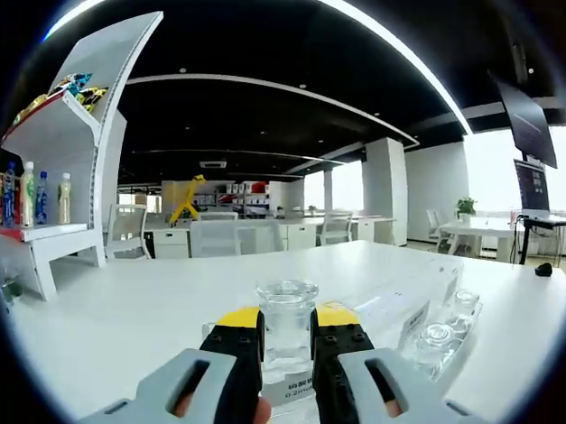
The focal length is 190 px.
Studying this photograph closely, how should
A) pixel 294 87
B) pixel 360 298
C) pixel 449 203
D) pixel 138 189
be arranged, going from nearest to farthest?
pixel 360 298 → pixel 294 87 → pixel 449 203 → pixel 138 189

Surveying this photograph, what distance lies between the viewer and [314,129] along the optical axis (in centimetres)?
384.9

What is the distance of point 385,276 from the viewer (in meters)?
0.487

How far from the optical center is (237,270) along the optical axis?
0.613 m

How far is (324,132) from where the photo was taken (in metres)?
3.978

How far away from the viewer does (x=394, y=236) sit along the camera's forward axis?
365.2 centimetres

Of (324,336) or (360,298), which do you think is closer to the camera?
(324,336)

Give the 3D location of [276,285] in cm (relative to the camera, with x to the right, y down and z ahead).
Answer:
(-0.4, 4.7, 11.5)

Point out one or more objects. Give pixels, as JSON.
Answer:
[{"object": "clear reagent rack", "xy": [416, 315]}, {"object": "clear reagent bottle", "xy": [286, 324]}, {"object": "white table", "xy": [127, 319]}]

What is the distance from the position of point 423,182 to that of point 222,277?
17.490 ft

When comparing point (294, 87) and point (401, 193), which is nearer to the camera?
point (294, 87)

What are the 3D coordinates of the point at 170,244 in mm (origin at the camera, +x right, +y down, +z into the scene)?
(-1232, 345, 1807)

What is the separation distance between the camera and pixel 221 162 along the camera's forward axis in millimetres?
5053

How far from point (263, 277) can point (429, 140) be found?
17.519 ft

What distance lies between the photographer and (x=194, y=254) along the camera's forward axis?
0.763 m

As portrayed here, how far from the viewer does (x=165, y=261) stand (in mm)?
662

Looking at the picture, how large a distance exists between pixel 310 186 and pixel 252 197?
171.5 cm

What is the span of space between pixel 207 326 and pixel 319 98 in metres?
3.105
